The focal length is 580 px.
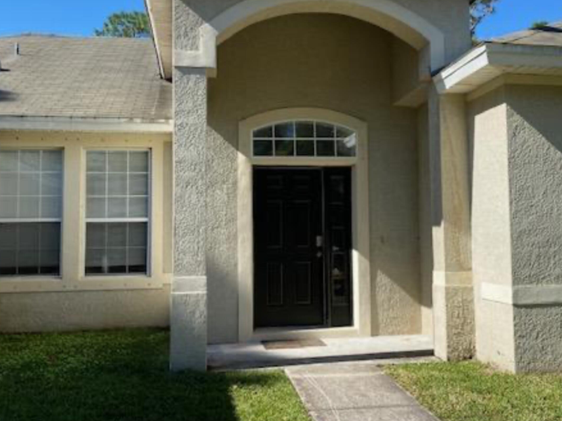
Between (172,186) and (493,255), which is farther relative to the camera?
(172,186)

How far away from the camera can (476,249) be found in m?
6.44

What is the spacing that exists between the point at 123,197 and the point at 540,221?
604 centimetres

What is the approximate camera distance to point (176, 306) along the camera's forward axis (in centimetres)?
609

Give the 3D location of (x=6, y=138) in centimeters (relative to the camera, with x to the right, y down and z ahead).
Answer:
(-412, -109, 883)

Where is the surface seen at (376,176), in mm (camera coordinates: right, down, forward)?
(1319, -468, 7880)

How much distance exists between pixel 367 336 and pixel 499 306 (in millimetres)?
2148

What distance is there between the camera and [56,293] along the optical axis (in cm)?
880

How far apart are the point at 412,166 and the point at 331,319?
2.40 meters

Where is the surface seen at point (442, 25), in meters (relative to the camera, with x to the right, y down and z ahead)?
(1.91, -2.18, 6.65)

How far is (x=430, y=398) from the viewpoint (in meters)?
5.14

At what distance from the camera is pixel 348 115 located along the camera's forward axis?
26.1ft

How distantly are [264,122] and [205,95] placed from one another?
1633 millimetres

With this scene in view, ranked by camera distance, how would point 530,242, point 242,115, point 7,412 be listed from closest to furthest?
1. point 7,412
2. point 530,242
3. point 242,115

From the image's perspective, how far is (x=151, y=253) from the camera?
896cm

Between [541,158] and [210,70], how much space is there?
3.67 meters

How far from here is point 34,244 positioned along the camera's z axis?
29.3 ft

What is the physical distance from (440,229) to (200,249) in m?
2.72

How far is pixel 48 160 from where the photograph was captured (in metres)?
9.01

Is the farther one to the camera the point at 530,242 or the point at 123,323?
the point at 123,323

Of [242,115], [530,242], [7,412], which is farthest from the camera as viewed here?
[242,115]

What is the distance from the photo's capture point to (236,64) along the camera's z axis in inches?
309

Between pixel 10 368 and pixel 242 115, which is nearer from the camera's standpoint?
pixel 10 368
